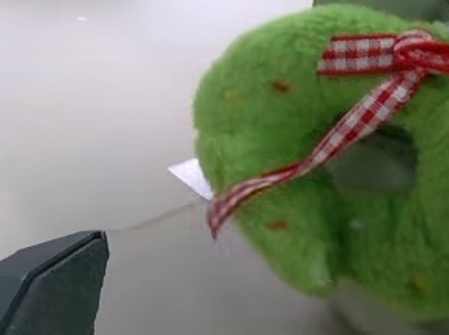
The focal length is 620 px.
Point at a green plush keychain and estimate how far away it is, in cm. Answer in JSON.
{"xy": [326, 77], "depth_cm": 10.7}
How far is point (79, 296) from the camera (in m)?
0.088
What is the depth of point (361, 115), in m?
0.102
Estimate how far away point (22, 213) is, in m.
0.222
